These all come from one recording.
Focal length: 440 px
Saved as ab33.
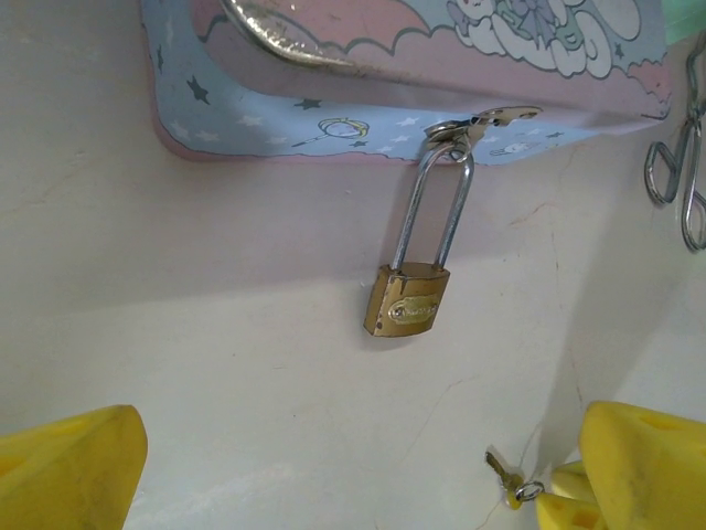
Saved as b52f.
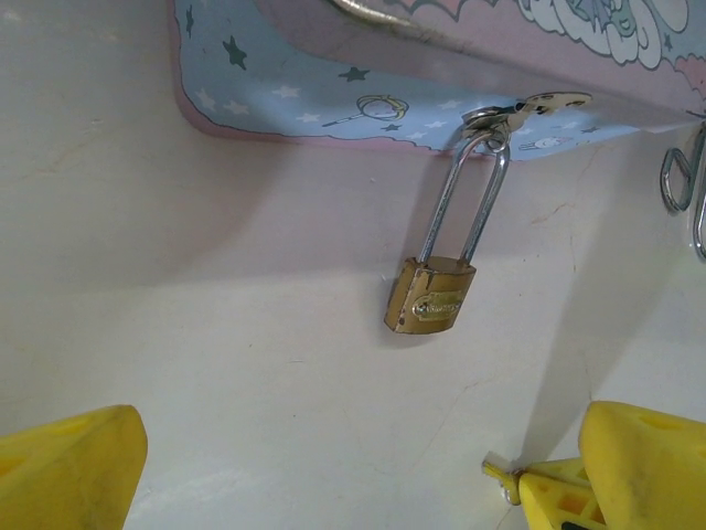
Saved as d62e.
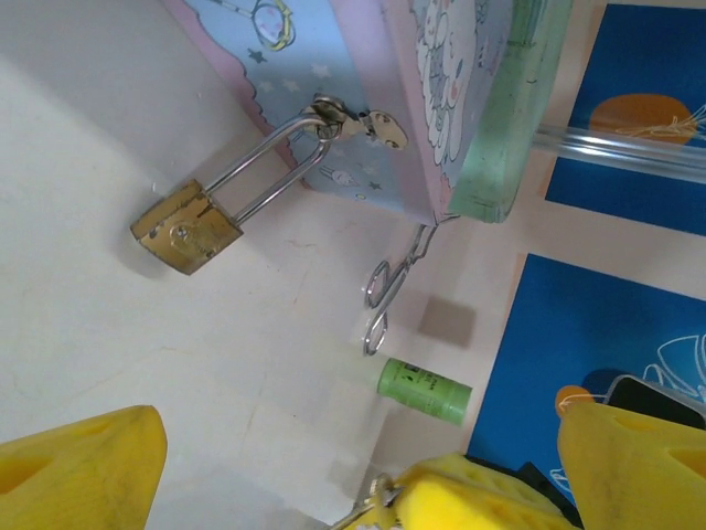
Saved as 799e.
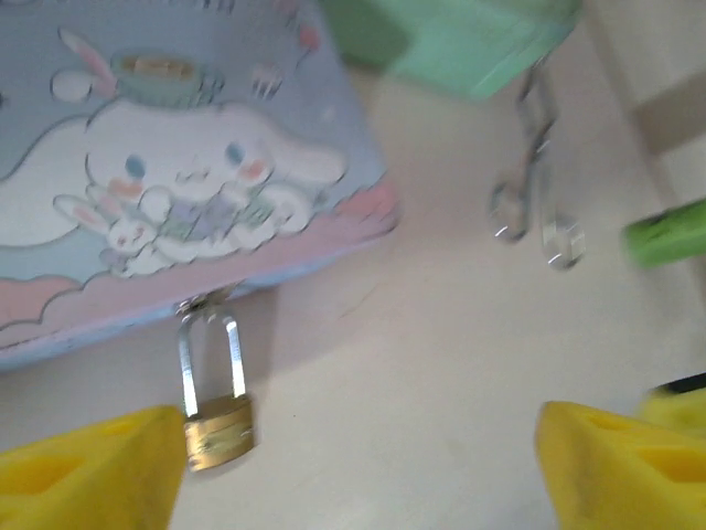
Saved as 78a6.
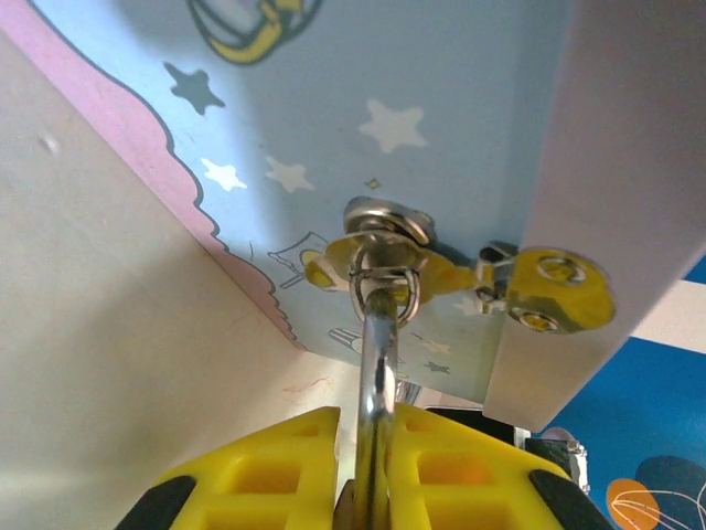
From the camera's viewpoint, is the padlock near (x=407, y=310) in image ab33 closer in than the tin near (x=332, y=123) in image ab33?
No
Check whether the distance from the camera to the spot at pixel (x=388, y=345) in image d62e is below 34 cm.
No
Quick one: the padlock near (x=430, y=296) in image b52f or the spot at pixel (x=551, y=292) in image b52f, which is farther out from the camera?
spot at pixel (x=551, y=292) in image b52f
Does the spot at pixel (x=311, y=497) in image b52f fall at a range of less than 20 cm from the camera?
Yes
